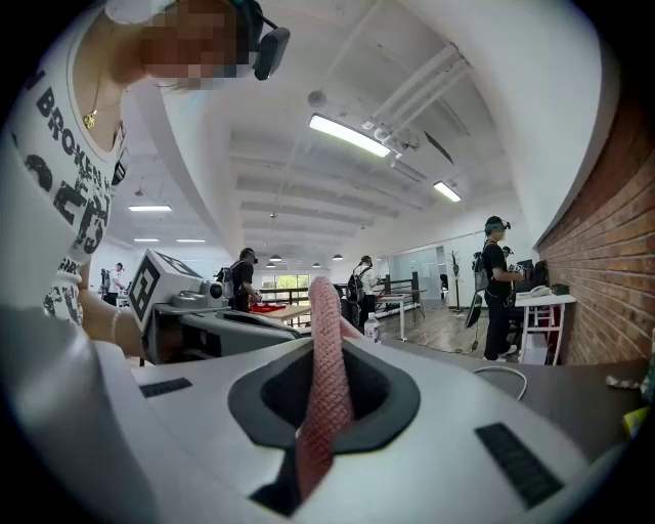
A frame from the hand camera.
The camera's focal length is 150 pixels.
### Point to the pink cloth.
325,348

